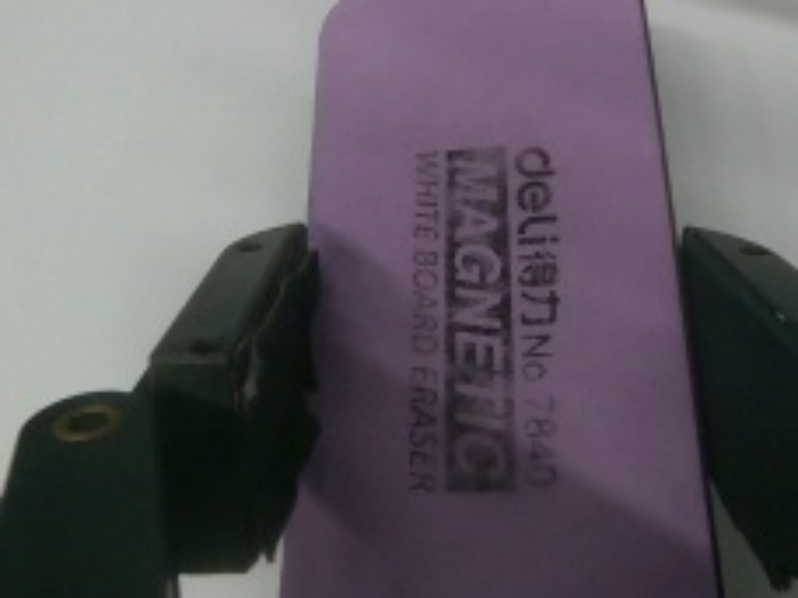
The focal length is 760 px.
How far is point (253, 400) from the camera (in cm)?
7.0
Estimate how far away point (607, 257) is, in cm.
8.5
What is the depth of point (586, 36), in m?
0.095
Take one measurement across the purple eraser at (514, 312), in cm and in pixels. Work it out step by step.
Physical size ≈ 4.1 cm
Edge pixels: (320, 312), (680, 312)
Apparent size = 680 - 320 = 360 px
